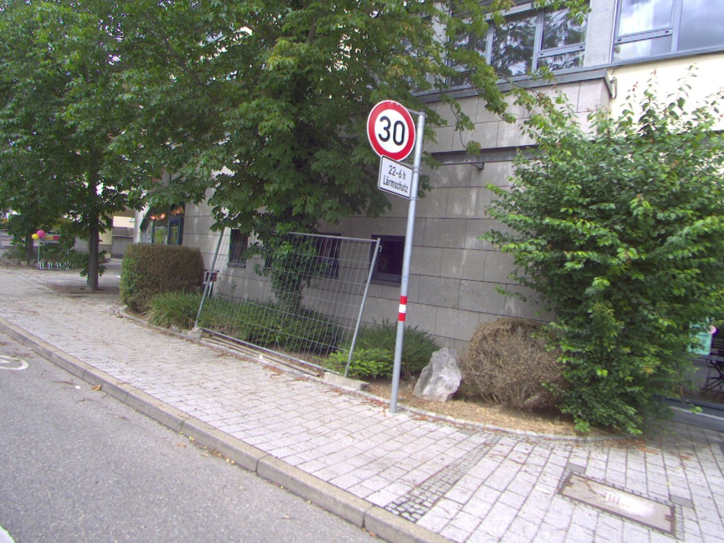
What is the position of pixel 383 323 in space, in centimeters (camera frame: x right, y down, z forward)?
(40, 91, 811)

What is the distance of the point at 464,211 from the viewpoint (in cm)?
763

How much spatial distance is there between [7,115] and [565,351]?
11.4 m

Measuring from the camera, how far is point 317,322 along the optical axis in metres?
7.81

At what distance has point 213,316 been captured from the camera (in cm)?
775

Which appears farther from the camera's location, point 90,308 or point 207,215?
point 207,215

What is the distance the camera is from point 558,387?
4.95 m

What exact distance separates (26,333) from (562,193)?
7.52 m

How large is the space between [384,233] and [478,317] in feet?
7.88

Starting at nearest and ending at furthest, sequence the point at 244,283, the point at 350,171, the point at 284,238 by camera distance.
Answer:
the point at 350,171
the point at 284,238
the point at 244,283

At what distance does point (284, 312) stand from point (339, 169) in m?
2.56

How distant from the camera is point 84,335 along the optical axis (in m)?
7.21

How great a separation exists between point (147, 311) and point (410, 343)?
5.83m

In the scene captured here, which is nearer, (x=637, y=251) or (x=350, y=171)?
(x=637, y=251)

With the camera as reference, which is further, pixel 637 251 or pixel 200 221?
pixel 200 221

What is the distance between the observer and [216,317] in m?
7.66

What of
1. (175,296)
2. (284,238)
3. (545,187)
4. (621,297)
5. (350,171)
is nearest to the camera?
(621,297)

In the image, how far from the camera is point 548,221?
475cm

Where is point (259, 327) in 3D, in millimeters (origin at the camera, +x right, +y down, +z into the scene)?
(-1677, 876, 7312)

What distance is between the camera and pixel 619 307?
4.68 metres

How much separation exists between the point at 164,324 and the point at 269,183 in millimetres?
3378

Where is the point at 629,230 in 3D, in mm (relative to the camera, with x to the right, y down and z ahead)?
(2690, -401, 4435)

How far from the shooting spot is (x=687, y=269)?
4.66 m
